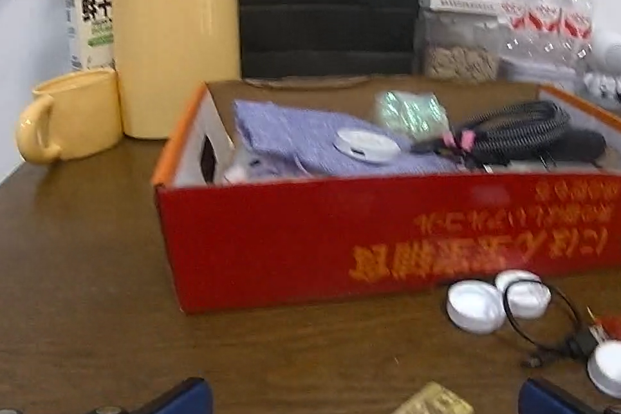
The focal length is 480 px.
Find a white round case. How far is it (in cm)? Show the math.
Position in the image: (365, 145)
Endpoints: (335, 138), (399, 154)
Size in pixels = sqrt((399 - 335)^2 + (154 - 138)^2) = 66 px
Real size: about 4.1 cm
Distance from the camera = focal length * real size / size in pixels = 480 * 4.1 / 66 = 29.8 cm
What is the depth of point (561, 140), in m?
0.302
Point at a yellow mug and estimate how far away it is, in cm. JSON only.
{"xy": [69, 116], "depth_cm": 39.9}
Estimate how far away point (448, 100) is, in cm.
43.1
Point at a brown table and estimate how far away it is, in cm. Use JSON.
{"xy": [47, 283], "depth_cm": 25.1}
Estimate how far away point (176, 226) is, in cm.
20.2
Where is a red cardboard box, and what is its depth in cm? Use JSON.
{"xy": [421, 234], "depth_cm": 23.3}
